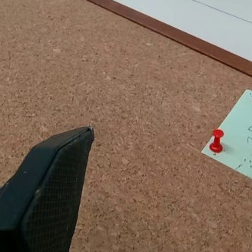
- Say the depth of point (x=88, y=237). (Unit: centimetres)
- 13.6 cm
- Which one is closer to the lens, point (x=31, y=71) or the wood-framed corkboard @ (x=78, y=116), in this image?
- the wood-framed corkboard @ (x=78, y=116)
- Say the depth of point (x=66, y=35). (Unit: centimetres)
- 25.6 cm
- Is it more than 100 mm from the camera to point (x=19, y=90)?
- yes
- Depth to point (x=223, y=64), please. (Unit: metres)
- 0.234 m
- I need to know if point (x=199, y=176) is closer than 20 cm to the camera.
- yes
